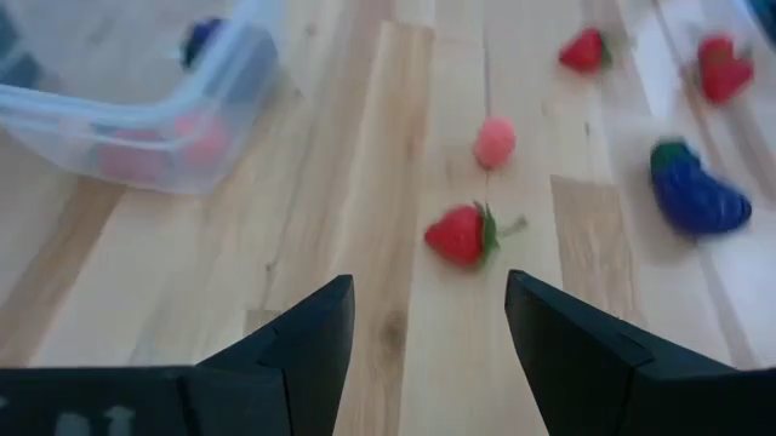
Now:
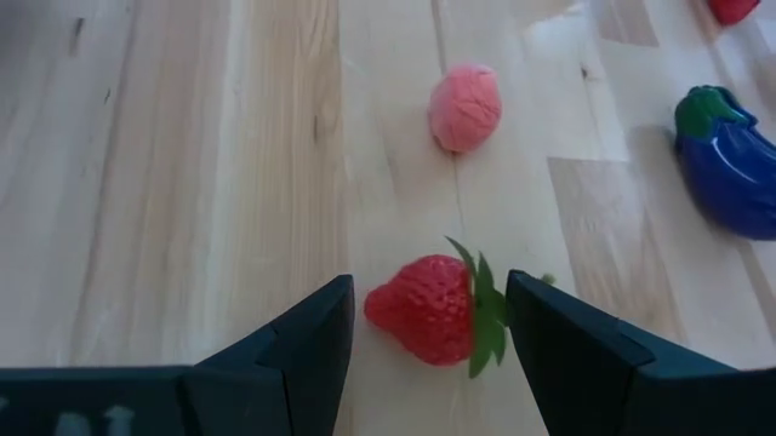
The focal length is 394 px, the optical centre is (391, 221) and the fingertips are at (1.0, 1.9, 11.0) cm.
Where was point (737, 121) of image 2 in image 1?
[690, 161]
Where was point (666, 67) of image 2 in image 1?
[656, 129]
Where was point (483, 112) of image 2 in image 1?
[503, 141]
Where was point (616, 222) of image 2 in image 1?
[596, 220]
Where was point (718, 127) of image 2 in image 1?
[674, 164]
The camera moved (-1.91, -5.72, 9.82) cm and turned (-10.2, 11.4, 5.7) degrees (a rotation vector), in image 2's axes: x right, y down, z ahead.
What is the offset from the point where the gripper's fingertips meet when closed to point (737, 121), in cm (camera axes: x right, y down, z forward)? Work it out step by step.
Same point in image 1: (690, 161)
Lens distortion: small
Without the rotation = (690, 161) rotated by (10.2, -11.4, -5.7) degrees = (582, 74)
Parallax in x = 582 - 737 = -155 px
Pixels from centre = 582 - 391 = 191 px
Depth = (focal length * move right - pixels from centre * move ahead) / parallax = (394 * (-1.91) - 191 * 9.82) / (-155) = (-752.54 - 1875.62) / (-155) = -2628.16 / (-155) = 17.0 cm
Right of the camera ≈ 15.1 cm
Down from the camera ≈ -4.4 cm
Offset = (right, down, depth) - fingertips = (15.1, -4.4, 17.0) - (1.0, 1.9, 11.0) = (14.1, -6.3, 6.0) cm
Is that point where the fingertips would close? no
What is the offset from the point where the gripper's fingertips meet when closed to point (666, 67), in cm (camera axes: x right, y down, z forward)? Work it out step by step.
Same point in image 1: (656, 129)
Lens distortion: small
Without the rotation = (656, 129) rotated by (10.2, -11.4, -5.7) degrees = (554, 43)
Parallax in x = 554 - 666 = -112 px
Pixels from centre = 554 - 391 = 163 px
Depth = (focal length * move right - pixels from centre * move ahead) / parallax = (394 * (-1.91) - 163 * 9.82) / (-112) = (-752.54 - 1600.66) / (-112) = -2353.2 / (-112) = 21.0 cm
Right of the camera ≈ 14.8 cm
Down from the camera ≈ -8.4 cm
Offset = (right, down, depth) - fingertips = (14.8, -8.4, 21.0) - (1.0, 1.9, 11.0) = (13.8, -10.3, 10.0) cm
Is that point where the fingertips would close? no
